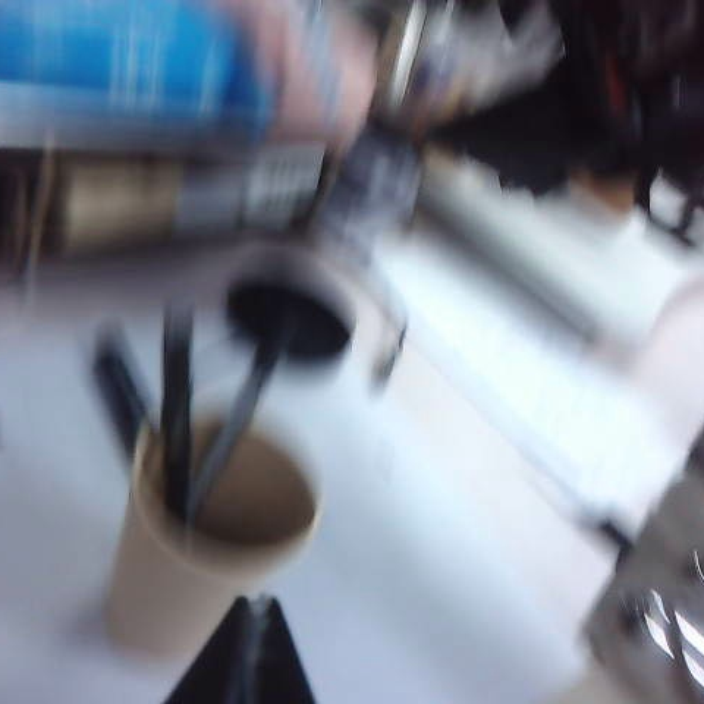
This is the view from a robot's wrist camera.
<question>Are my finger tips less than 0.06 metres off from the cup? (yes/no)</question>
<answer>no</answer>
